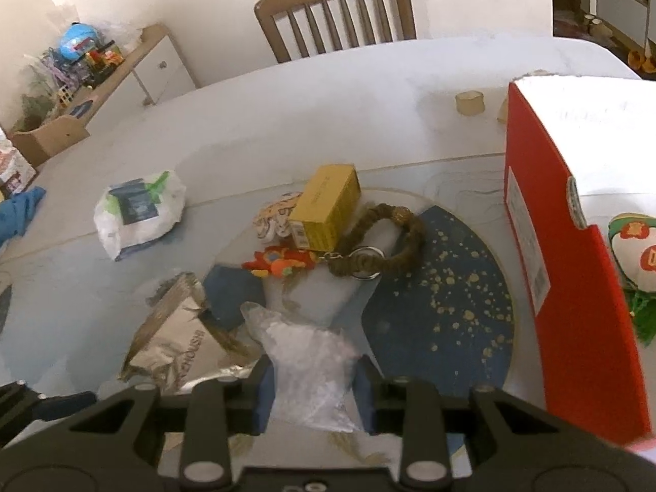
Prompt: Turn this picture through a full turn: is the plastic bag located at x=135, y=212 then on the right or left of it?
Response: left

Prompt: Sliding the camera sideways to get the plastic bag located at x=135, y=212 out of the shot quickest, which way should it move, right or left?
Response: right

